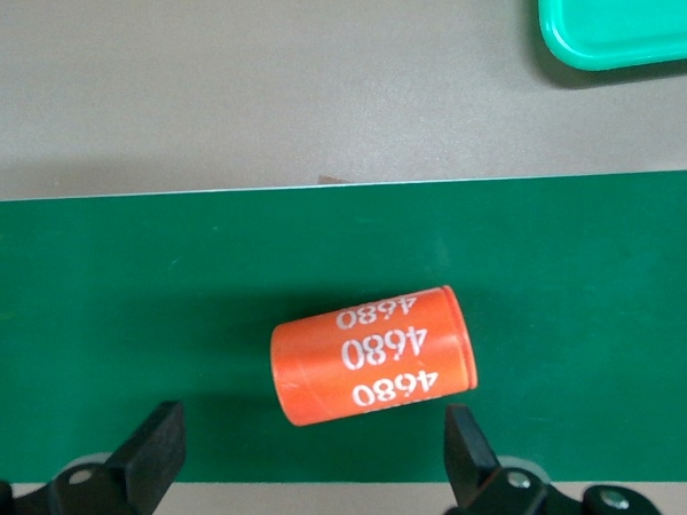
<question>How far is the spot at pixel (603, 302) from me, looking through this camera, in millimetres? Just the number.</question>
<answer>204</answer>
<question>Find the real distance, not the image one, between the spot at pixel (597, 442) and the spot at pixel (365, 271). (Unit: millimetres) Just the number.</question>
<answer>137</answer>
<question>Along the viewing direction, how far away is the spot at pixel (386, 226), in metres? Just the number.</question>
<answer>0.21</answer>
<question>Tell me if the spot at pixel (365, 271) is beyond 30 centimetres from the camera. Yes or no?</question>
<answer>No.</answer>
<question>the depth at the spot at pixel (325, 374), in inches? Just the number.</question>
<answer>7</answer>
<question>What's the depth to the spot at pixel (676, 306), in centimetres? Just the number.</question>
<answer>20</answer>
